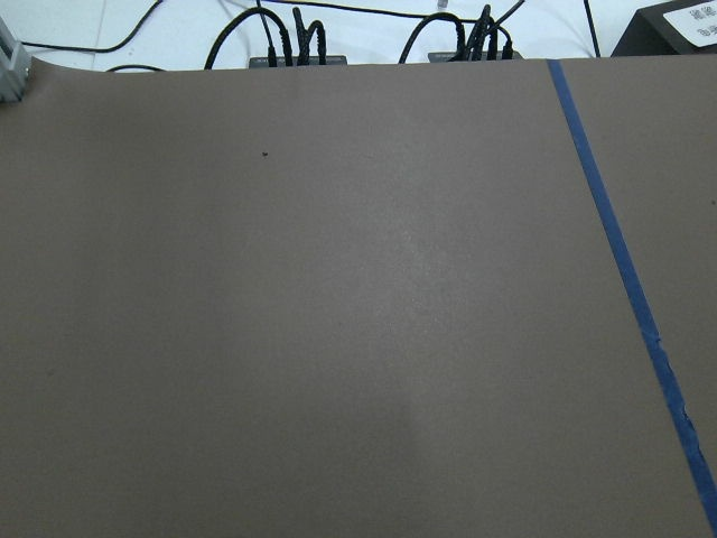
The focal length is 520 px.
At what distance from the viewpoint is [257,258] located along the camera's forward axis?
302 millimetres

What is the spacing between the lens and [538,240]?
31.8 centimetres

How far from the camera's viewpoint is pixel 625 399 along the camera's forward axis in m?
0.275

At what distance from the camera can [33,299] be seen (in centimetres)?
28.2

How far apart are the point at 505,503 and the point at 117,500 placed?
7.19 inches

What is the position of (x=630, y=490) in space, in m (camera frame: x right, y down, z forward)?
(0.133, 0.110, 0.254)

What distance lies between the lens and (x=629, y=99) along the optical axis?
1.241ft

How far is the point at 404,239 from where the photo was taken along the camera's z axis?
314 millimetres

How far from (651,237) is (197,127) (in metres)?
0.301

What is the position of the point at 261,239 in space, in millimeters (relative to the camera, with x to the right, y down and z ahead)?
(-58, -17, 308)

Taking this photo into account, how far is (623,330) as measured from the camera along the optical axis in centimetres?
29.4

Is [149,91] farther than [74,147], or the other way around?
[149,91]

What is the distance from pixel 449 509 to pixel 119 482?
0.512ft

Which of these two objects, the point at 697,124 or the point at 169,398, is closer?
the point at 169,398

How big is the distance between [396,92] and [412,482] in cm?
25.8

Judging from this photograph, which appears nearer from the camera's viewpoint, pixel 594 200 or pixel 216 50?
pixel 594 200

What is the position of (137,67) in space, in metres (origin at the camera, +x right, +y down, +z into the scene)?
(-0.219, -0.197, 0.510)

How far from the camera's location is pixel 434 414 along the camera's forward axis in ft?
0.873

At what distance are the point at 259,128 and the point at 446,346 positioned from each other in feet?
0.622

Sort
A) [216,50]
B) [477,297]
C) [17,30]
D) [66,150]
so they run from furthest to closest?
1. [17,30]
2. [216,50]
3. [66,150]
4. [477,297]

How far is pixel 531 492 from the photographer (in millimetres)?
251

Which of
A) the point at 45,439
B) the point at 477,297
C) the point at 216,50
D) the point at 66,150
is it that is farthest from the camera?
the point at 216,50

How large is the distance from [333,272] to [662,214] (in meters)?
0.215
